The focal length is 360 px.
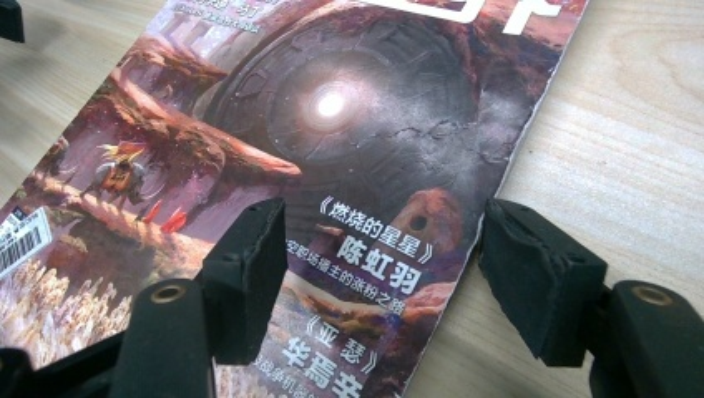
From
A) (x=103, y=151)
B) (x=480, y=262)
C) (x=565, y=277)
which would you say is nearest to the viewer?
(x=565, y=277)

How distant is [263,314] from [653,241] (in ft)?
0.341

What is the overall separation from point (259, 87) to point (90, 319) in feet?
0.331

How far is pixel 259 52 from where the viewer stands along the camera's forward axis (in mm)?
153

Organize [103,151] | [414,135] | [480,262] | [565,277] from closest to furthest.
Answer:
[565,277]
[480,262]
[414,135]
[103,151]

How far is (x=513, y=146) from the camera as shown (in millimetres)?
108

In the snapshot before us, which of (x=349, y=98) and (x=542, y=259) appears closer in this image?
(x=542, y=259)

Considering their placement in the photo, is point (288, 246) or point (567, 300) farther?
point (288, 246)

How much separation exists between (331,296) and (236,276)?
4.7 centimetres

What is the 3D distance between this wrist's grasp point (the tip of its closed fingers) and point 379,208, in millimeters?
4

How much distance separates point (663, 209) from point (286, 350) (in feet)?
0.374

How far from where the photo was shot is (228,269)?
6.5 cm

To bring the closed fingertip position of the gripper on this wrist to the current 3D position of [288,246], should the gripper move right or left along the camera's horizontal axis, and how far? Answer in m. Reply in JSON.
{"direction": "left", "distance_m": 0.029}

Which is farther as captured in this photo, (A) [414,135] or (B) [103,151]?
(B) [103,151]

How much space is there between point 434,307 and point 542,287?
1.43 inches

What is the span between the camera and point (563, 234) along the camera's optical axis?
71 mm

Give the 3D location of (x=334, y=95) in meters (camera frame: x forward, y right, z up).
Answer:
(0.133, -0.006, 0.038)

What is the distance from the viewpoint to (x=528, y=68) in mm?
115

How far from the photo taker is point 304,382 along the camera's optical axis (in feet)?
0.332

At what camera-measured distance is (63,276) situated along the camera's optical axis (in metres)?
0.138

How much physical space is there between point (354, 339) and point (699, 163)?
110 millimetres

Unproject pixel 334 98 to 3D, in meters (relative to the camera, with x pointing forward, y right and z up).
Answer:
(0.133, -0.006, 0.037)

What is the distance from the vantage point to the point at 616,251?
0.325 feet

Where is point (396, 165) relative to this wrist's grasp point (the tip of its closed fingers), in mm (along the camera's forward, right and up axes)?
(4, 6, 17)

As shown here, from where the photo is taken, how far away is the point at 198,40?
0.167 m

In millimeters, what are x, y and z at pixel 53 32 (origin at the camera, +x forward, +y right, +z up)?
(210, -174, 97)

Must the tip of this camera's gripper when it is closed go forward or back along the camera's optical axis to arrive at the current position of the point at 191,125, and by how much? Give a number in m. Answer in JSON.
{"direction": "forward", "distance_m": 0.036}
